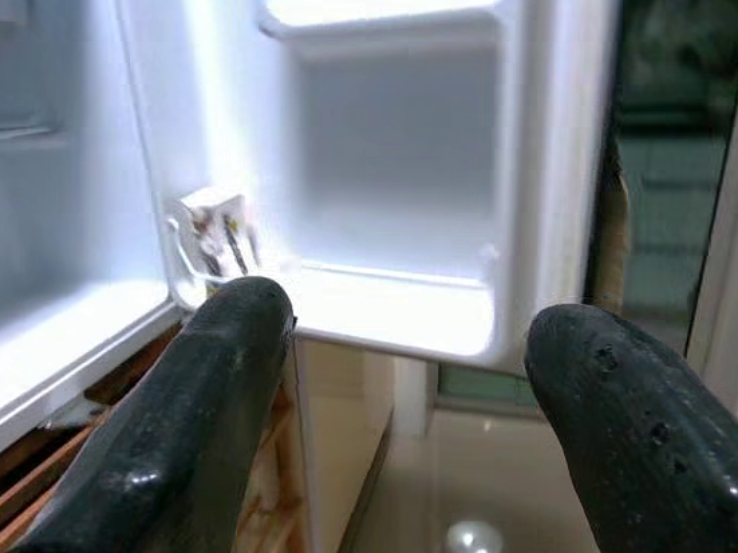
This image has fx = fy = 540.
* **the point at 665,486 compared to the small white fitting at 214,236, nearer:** The point at 665,486.
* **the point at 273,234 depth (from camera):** 518 millimeters.
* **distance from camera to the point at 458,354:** 401 millimeters.
